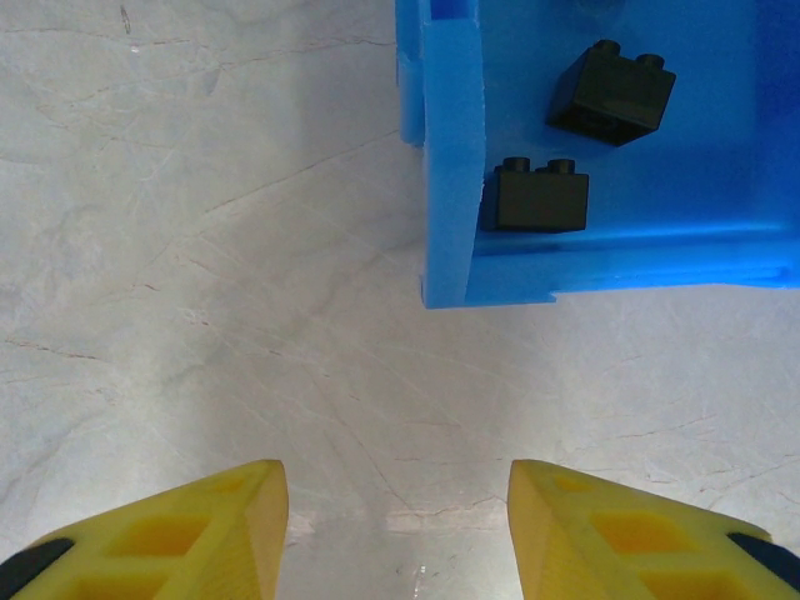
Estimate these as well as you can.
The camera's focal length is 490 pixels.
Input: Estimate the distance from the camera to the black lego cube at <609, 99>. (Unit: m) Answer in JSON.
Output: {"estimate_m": 0.165}
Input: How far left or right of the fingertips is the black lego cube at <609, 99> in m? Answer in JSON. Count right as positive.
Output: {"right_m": 0.073}
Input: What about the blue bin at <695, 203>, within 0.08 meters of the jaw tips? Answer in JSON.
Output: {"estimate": false}
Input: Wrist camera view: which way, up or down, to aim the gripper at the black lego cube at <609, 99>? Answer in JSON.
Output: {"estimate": "up"}
